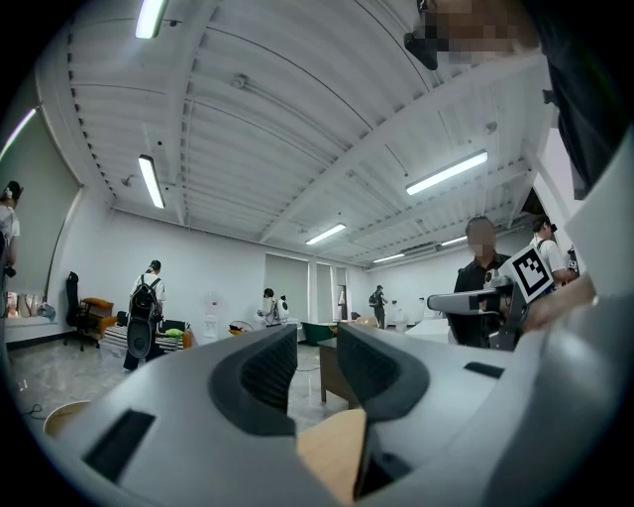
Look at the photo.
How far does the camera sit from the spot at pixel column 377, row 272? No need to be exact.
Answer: 604 cm
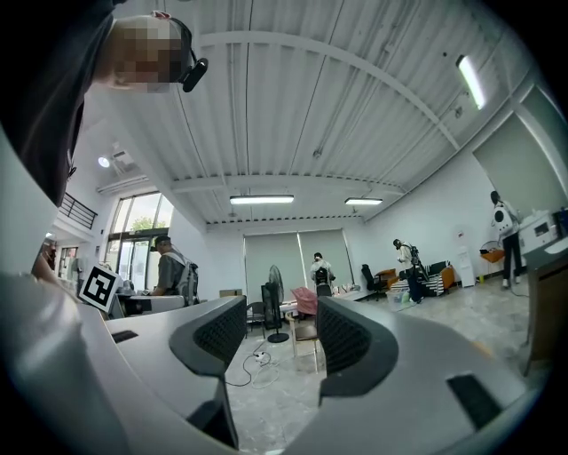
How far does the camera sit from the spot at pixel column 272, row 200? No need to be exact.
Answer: 241 cm
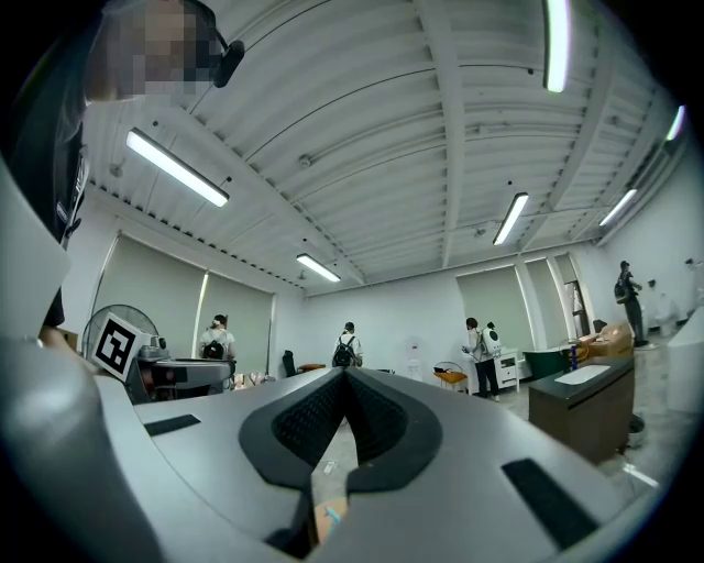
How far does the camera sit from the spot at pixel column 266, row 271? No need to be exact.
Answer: 359 cm
